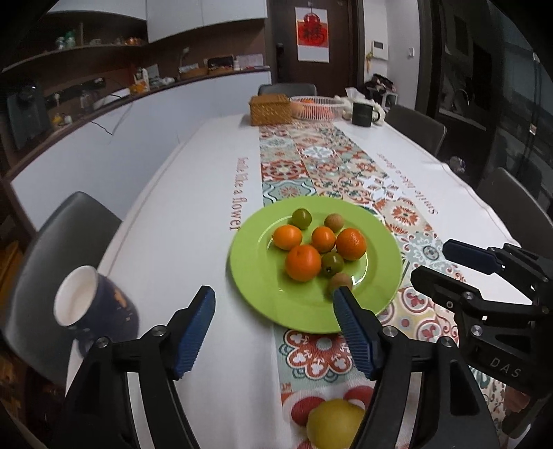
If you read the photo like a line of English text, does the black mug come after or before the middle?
after

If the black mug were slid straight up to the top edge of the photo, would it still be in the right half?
yes

